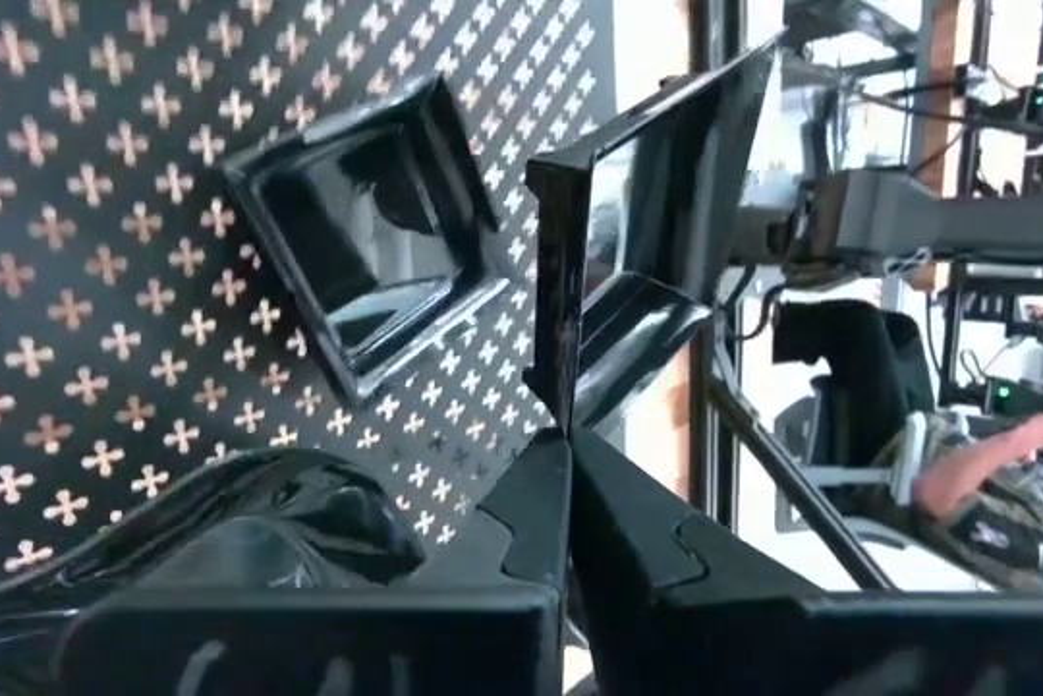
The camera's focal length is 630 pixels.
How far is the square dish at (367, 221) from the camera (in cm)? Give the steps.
True size ~ 6.2 cm
Edge pixels: (329, 116), (439, 335)
Apparent size = sqrt((439 - 329)**2 + (335 - 116)**2) = 245 px
Depth = focal length * true size / apparent size = 630 * 6.2 / 245 = 15.9 cm
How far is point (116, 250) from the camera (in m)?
0.129
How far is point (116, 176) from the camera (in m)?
0.127
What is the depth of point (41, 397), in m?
0.123
